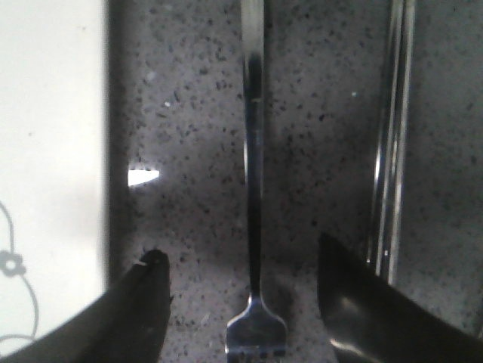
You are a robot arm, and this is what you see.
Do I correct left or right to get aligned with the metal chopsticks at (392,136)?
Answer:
right
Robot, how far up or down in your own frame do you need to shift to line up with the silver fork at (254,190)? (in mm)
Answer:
up 13
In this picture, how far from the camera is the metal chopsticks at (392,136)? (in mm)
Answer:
145
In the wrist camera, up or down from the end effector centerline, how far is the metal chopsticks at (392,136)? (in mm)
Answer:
up 33
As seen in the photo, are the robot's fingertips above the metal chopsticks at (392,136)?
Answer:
no
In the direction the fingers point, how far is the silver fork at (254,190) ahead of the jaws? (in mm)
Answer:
37
